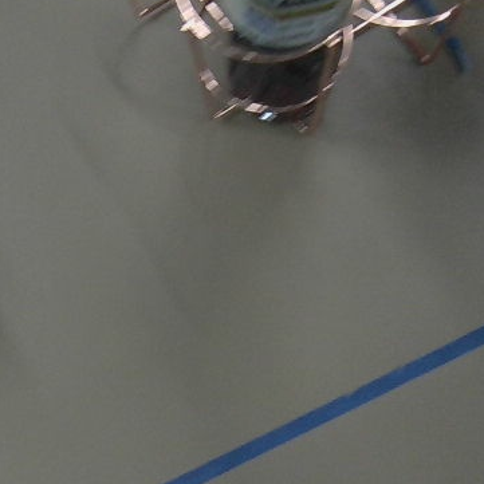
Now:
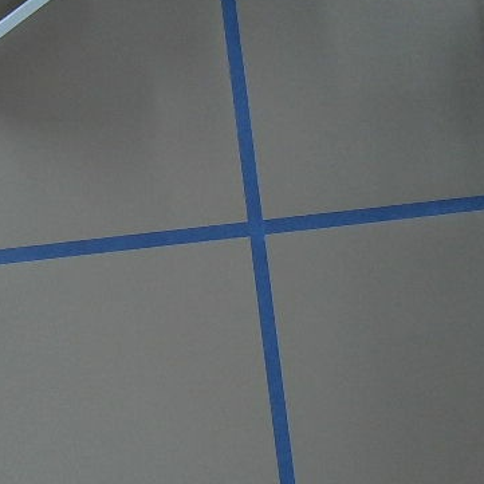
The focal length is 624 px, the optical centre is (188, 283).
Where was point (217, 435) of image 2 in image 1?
out of view
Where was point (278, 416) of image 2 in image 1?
out of view
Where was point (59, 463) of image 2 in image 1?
out of view
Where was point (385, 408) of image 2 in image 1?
out of view
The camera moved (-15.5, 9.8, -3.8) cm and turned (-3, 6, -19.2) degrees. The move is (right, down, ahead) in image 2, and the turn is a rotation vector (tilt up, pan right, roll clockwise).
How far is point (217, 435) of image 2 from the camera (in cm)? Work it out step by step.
In image 1: out of view, so can't triangulate
Depth by eye ≈ 41.0 cm
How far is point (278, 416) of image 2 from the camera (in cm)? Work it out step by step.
In image 1: out of view, so can't triangulate
Depth by eye ≈ 41.1 cm
